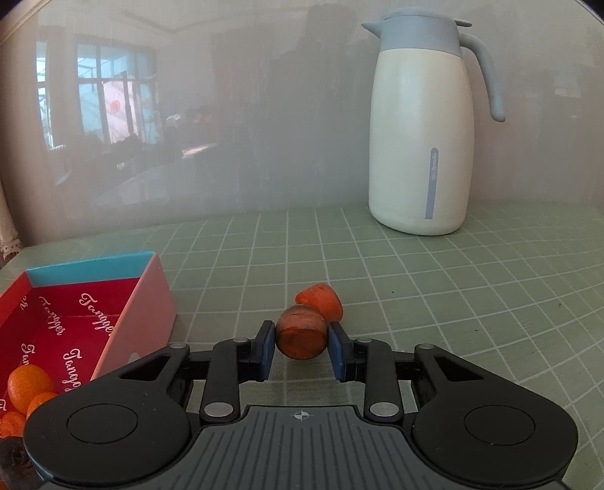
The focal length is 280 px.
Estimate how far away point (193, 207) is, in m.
0.413
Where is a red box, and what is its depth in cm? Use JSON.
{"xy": [78, 320], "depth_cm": 20.0}
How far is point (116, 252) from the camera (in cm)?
31.5
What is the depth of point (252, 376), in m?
0.101
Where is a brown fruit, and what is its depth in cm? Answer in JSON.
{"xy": [301, 325], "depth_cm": 13.7}
